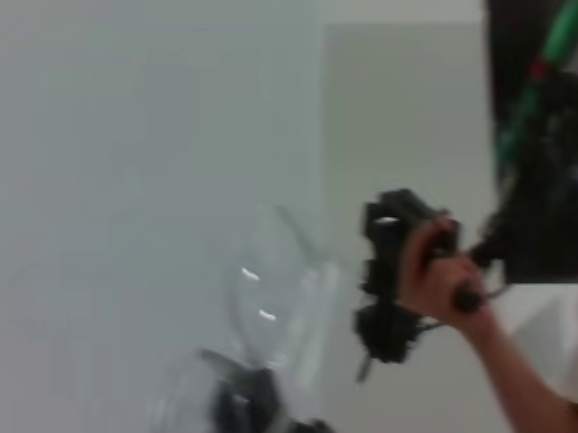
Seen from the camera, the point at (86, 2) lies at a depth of 36.2 in.
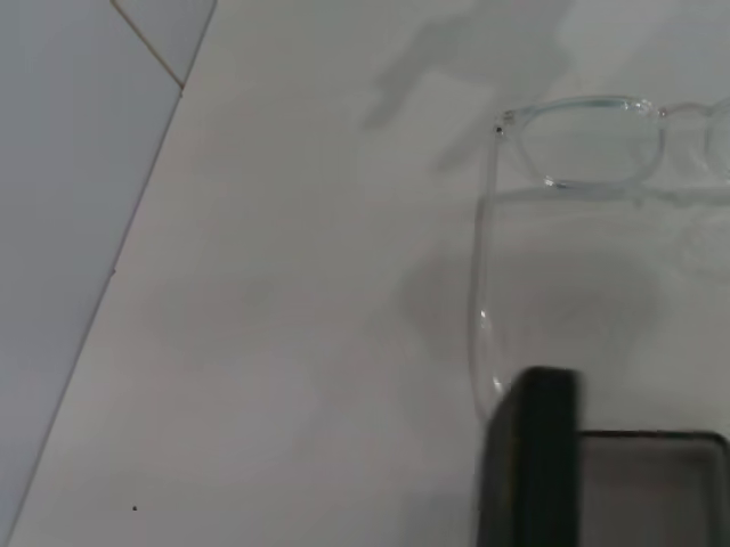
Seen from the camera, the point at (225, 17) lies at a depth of 19.4 in.
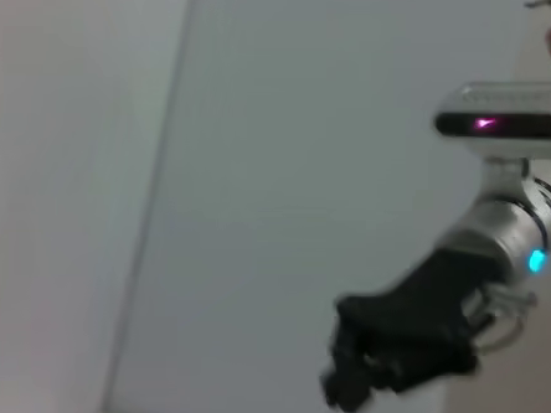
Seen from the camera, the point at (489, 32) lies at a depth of 34.2 in.
